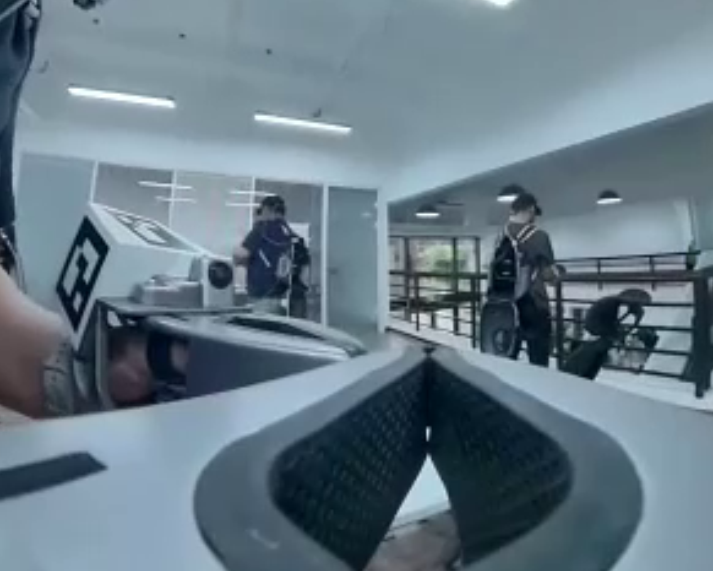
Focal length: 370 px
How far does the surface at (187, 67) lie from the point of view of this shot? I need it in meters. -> 4.21
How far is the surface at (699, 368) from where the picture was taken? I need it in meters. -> 2.01
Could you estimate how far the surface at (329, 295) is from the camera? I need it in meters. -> 5.79
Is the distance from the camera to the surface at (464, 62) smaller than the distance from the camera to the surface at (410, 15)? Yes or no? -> No
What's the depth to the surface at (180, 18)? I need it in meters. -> 3.17
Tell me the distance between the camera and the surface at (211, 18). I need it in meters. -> 3.18
